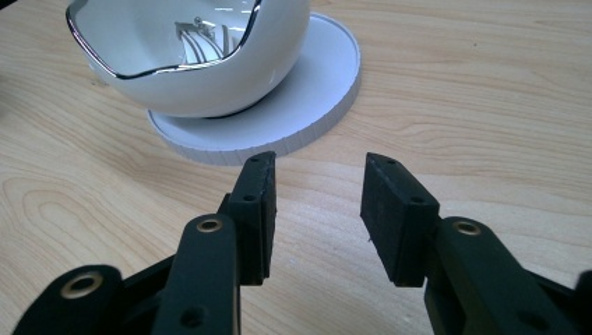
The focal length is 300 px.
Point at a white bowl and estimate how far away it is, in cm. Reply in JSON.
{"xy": [164, 52], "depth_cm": 22.3}
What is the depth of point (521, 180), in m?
0.158
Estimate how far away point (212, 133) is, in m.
0.200
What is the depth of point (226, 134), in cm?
19.6
